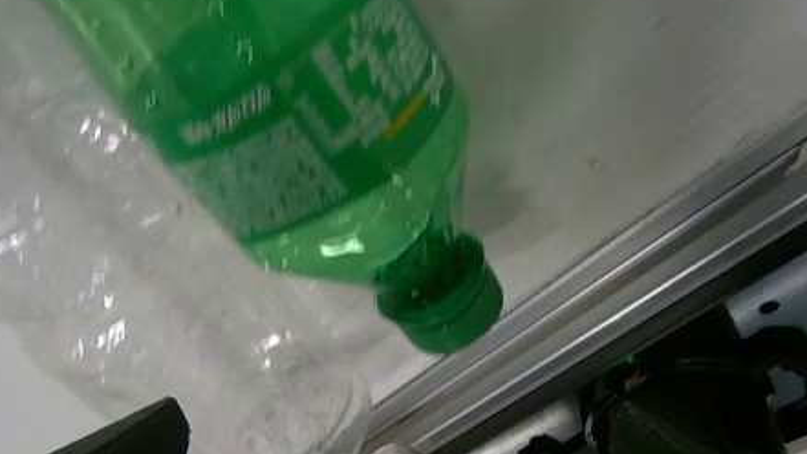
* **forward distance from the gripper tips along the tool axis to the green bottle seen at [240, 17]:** 1.3 inches
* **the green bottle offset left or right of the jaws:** Left: 1.0 inches
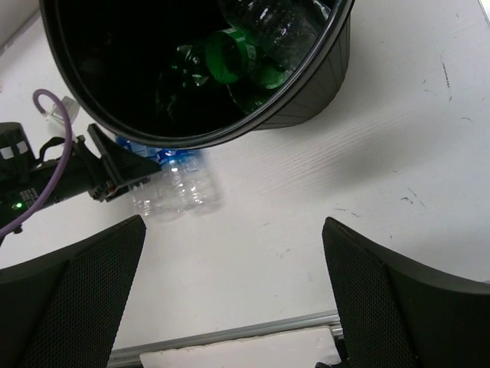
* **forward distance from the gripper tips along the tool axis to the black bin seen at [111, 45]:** 7.2 inches
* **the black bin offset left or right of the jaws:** Left: 4.5 inches
